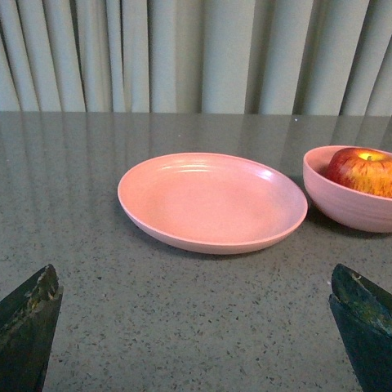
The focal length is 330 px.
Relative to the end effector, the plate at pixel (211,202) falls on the right.
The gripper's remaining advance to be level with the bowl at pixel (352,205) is 17 cm.
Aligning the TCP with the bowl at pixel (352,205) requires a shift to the right.
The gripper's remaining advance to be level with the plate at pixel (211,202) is 24 cm.
